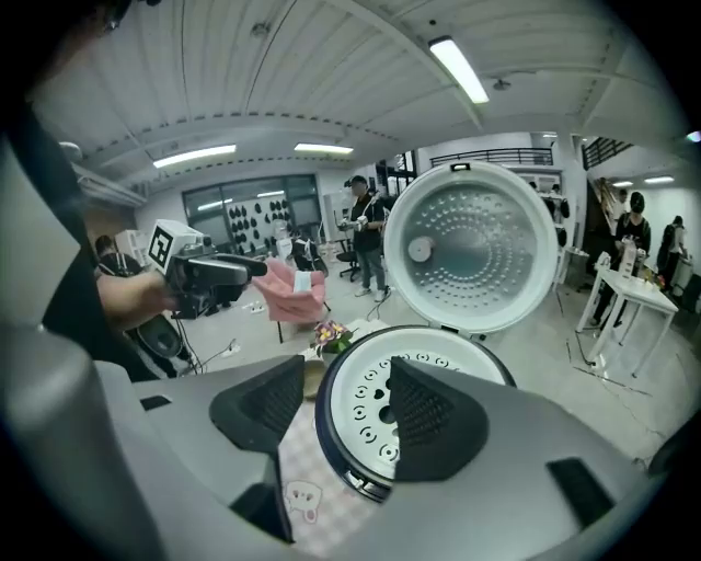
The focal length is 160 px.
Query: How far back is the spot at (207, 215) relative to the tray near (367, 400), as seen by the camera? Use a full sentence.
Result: The camera's distance to the spot at (207, 215) is greater than its distance to the tray near (367, 400) by 2.91 meters.
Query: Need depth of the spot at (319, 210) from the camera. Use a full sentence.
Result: The depth at the spot at (319, 210) is 4.70 meters.
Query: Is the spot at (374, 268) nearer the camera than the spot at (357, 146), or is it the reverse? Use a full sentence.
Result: In the comparison between the spot at (374, 268) and the spot at (357, 146), the closer to the camera is the spot at (374, 268).
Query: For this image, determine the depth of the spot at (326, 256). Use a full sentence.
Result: The camera's distance to the spot at (326, 256) comes out to 4.37 meters.
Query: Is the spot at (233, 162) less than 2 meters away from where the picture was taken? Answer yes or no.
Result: no
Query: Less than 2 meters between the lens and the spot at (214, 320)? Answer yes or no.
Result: no
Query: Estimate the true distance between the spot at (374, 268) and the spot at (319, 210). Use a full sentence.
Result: The Euclidean distance from the spot at (374, 268) to the spot at (319, 210) measures 3.31 meters.
